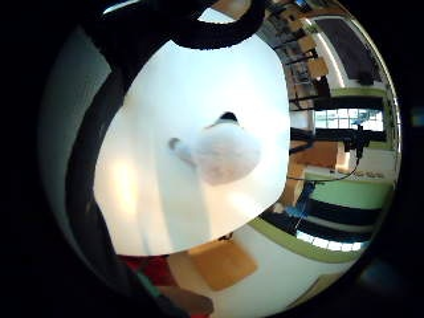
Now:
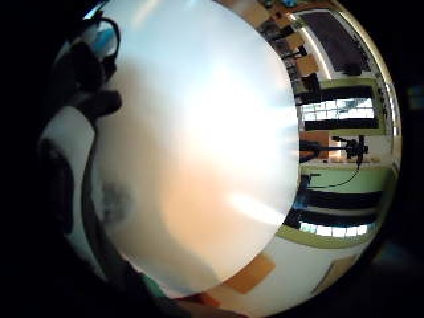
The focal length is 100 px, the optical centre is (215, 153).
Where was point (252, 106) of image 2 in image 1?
[206, 70]
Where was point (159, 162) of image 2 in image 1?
[138, 85]
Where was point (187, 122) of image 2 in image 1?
[155, 72]
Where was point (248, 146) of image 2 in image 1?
[196, 92]
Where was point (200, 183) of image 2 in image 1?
[153, 100]
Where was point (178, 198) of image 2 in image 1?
[139, 104]
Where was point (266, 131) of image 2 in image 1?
[221, 89]
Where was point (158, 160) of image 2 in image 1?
[137, 85]
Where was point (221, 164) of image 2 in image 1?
[169, 95]
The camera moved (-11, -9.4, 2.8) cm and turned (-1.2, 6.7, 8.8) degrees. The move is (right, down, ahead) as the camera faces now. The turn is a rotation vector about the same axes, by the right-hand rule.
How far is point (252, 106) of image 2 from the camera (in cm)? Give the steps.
In image 1: (206, 70)
Lens distortion: too large to triangulate
Depth by eye ~ 12.2 cm
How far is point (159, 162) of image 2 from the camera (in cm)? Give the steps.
In image 1: (138, 85)
Lens distortion: too large to triangulate
Depth by eye ~ 6.6 cm
